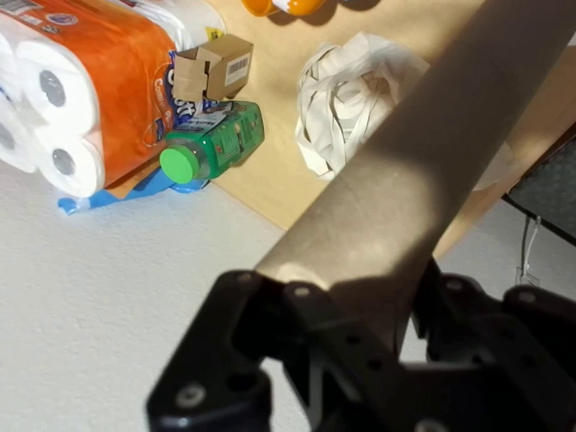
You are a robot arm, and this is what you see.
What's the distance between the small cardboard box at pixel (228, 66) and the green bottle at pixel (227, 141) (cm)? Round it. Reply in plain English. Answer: They're about 11 cm apart.
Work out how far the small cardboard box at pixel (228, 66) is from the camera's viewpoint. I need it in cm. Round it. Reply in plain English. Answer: It's roughly 69 cm from the lens.
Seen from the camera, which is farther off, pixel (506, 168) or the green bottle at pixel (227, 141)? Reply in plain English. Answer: The more distant is the green bottle at pixel (227, 141).
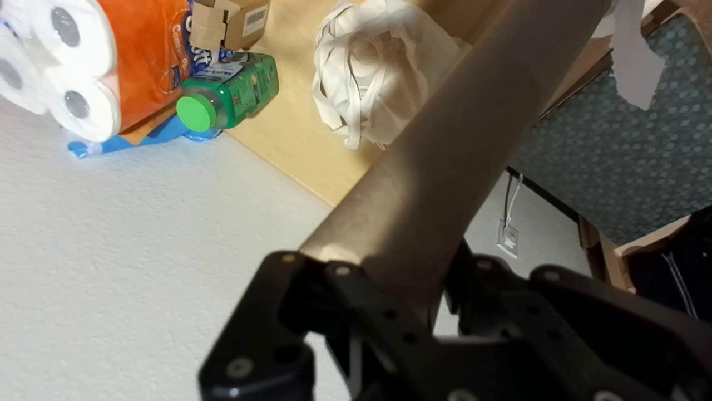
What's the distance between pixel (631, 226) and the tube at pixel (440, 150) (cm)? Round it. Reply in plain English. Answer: They're about 114 cm apart.
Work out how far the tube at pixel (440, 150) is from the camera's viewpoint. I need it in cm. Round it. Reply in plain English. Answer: It's roughly 15 cm from the lens.
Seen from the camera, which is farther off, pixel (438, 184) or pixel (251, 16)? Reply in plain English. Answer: The more distant is pixel (251, 16).
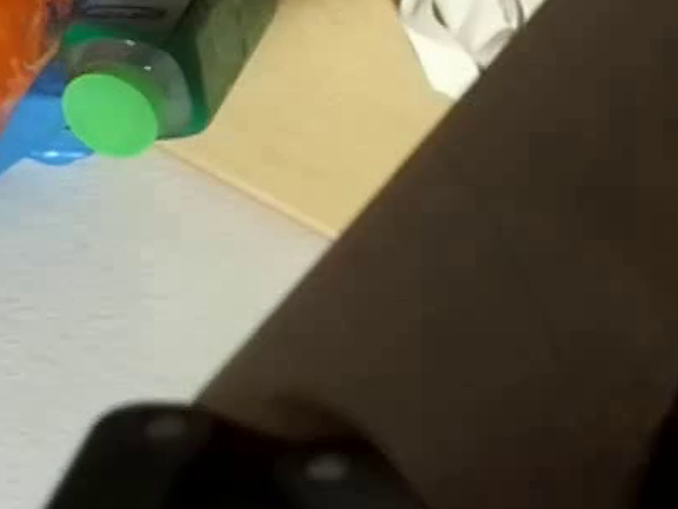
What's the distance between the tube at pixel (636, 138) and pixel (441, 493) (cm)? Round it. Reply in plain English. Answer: They're about 5 cm apart.
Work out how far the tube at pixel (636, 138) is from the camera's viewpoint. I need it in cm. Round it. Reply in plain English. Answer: It's roughly 14 cm from the lens.
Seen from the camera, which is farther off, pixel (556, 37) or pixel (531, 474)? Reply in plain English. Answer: The more distant is pixel (556, 37).
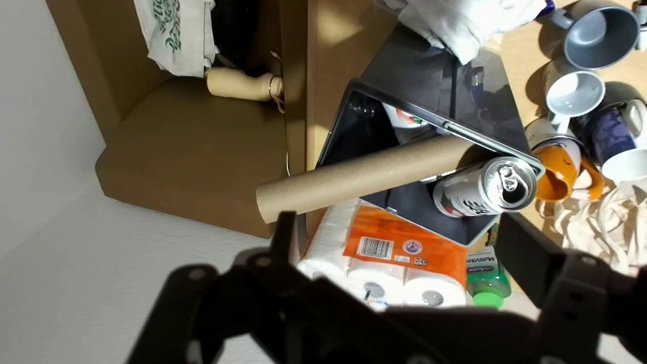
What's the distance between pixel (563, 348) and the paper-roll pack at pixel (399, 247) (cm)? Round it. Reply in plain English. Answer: They're about 63 cm apart.
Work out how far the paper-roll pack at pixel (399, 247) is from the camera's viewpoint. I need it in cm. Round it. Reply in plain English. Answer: It's roughly 69 cm from the lens.
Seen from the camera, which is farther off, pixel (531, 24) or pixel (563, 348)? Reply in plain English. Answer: The more distant is pixel (531, 24).
